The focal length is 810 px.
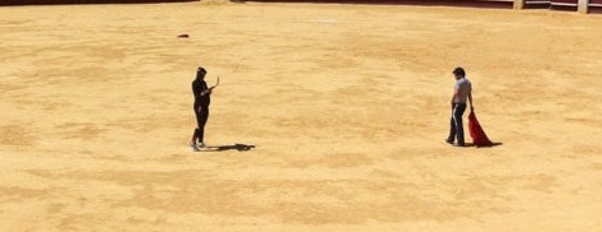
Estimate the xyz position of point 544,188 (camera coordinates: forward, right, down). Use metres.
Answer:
(10.45, 3.09, 0.92)

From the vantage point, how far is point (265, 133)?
1300cm

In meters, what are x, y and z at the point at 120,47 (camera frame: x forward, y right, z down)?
(22.12, -4.97, -1.87)

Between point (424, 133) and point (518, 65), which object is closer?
point (424, 133)

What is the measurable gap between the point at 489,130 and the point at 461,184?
3194 millimetres

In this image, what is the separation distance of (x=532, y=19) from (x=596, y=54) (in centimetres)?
940

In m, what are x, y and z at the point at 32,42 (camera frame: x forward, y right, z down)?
(23.05, -7.73, -2.11)

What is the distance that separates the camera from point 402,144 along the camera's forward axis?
1245 centimetres

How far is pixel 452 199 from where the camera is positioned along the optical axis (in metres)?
9.94

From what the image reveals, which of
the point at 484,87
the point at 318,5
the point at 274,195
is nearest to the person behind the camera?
the point at 274,195

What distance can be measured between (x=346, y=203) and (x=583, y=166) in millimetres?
3818

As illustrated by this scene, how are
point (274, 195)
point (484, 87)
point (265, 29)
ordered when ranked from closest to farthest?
1. point (274, 195)
2. point (484, 87)
3. point (265, 29)

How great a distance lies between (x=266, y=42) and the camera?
23.5 meters

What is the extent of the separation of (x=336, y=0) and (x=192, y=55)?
1829 centimetres

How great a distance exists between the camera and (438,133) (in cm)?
1327

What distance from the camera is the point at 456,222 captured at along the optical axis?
9.16m

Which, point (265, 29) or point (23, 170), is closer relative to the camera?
point (23, 170)

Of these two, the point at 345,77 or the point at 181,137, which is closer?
the point at 181,137

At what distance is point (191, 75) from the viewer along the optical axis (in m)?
17.8

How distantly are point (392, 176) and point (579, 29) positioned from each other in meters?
19.2

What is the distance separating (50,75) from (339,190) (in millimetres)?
9733

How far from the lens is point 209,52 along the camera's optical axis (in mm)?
21263

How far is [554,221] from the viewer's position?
9.23 m
